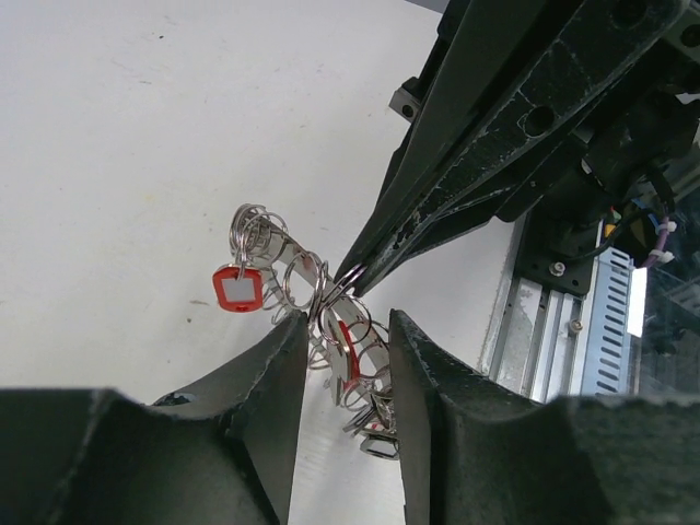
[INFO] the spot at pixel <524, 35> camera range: 4.9 inches
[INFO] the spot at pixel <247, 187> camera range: 16.1 inches
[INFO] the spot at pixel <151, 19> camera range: 19.6 inches
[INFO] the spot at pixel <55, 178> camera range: 15.3 inches
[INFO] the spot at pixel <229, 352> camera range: 13.3 inches
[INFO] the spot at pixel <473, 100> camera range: 5.2 inches
